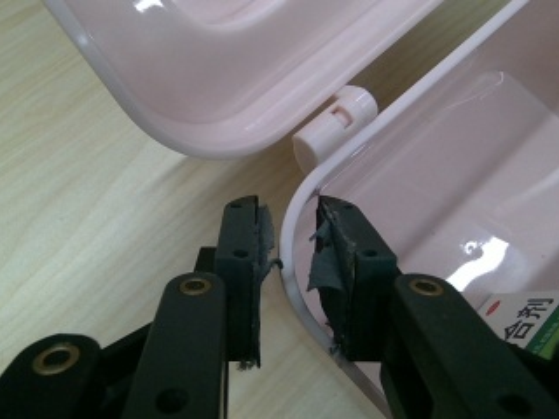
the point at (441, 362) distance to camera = 5.7 cm
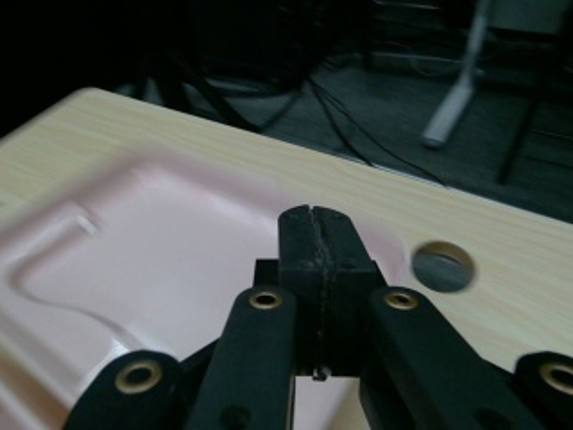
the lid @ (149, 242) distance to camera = 35.6 cm
